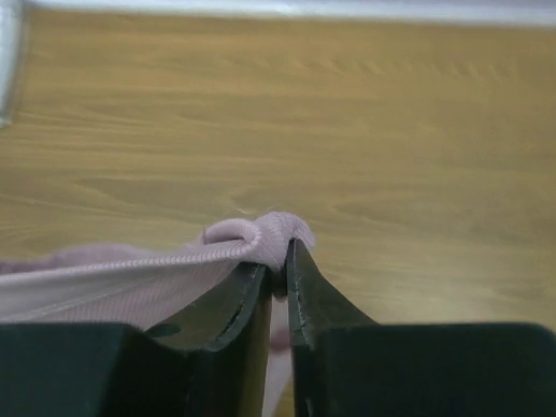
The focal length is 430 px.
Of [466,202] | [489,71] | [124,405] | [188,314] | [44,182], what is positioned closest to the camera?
[124,405]

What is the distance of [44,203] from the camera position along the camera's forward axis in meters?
0.49

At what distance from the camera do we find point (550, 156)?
0.42 meters

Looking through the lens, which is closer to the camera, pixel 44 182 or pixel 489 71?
pixel 489 71

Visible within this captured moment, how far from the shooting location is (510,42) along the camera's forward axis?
46.4 cm

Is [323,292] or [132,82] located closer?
[323,292]

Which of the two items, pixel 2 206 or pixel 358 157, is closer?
pixel 358 157

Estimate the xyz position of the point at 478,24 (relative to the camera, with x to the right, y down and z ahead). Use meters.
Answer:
(0.234, -0.215, 0.477)

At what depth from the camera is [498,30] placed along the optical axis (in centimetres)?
47.1

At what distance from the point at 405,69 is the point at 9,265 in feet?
1.61

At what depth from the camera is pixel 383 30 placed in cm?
49.1

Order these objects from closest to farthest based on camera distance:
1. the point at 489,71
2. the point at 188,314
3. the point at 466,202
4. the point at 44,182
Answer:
the point at 188,314 → the point at 466,202 → the point at 489,71 → the point at 44,182

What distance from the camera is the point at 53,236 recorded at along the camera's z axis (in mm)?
476

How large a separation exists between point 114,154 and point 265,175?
7.06 inches

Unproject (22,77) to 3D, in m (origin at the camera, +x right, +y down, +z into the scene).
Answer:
(-0.325, -0.166, 0.541)

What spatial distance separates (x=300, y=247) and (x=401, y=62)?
40.9cm

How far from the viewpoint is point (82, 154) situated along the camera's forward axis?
0.50m

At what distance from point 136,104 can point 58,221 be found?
160mm

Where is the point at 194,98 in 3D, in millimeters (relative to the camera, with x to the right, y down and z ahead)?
(-98, -130, 499)

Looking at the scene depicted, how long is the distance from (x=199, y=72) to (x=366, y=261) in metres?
0.29

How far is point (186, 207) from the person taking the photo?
46.4cm

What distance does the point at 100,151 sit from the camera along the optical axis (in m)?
0.50

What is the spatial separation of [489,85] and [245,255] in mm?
431
